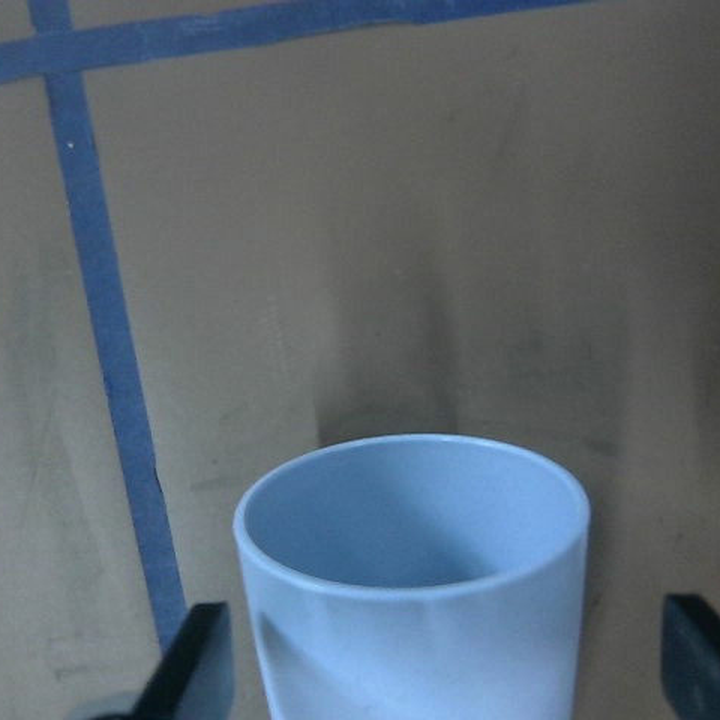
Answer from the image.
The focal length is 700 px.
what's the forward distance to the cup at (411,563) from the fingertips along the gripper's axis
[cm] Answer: Still 3.4 cm.
